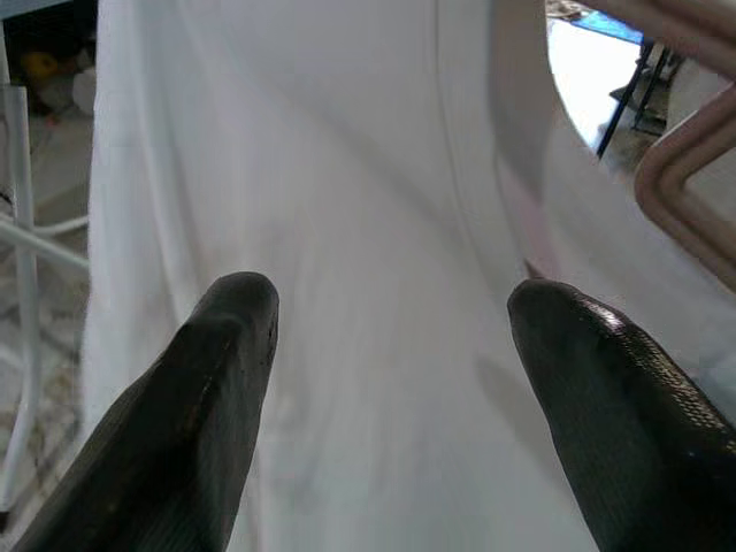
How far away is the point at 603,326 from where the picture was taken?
0.250ft

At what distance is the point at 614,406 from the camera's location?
0.065 meters

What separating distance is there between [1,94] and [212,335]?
80.4 cm

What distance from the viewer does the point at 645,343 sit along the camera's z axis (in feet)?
0.237

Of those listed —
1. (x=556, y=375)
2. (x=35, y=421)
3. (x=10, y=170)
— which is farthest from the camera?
(x=35, y=421)

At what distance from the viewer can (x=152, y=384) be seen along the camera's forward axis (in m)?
0.063

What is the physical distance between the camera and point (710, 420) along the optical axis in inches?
2.33

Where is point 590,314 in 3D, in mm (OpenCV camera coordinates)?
(37, 7, 81)

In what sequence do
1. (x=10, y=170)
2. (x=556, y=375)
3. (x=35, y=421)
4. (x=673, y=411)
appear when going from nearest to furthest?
(x=673, y=411) < (x=556, y=375) < (x=10, y=170) < (x=35, y=421)

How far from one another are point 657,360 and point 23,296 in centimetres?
92.3

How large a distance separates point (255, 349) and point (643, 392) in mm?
60

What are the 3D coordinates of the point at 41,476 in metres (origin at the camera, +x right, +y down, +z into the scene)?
(-0.582, 0.356, 0.820)

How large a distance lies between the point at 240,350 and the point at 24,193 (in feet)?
2.762

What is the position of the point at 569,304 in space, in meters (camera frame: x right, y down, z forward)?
(0.037, 0.006, 0.087)

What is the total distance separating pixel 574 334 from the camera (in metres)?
0.079

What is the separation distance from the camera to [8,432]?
860 millimetres

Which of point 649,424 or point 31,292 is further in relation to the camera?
point 31,292

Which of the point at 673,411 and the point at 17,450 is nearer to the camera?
the point at 673,411

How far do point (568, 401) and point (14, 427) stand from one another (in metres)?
1.086

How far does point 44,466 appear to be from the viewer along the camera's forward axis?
83.0 cm

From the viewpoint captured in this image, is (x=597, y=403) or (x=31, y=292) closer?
(x=597, y=403)

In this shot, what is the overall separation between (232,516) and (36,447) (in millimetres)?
1007

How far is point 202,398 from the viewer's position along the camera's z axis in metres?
0.061
